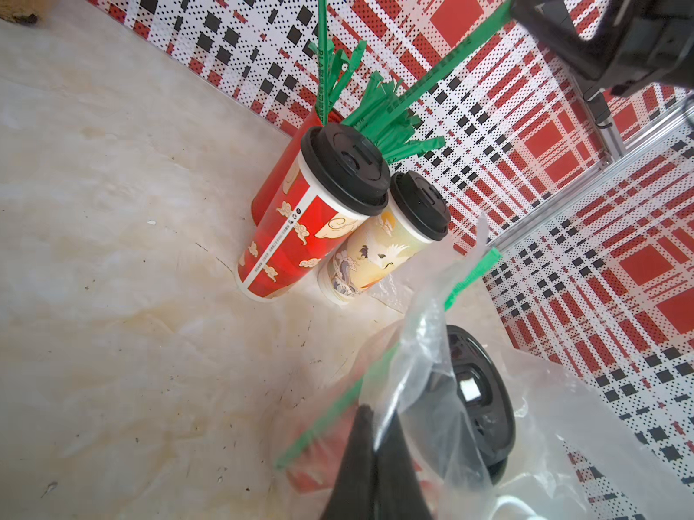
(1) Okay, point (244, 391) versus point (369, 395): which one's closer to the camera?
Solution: Point (369, 395).
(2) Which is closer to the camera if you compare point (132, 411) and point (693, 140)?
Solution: Point (132, 411).
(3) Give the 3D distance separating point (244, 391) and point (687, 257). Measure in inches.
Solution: 33.8 inches.
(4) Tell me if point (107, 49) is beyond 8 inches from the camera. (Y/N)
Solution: Y.
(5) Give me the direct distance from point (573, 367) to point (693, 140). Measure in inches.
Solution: 22.2 inches.
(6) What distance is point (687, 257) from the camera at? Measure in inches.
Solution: 21.6 inches.
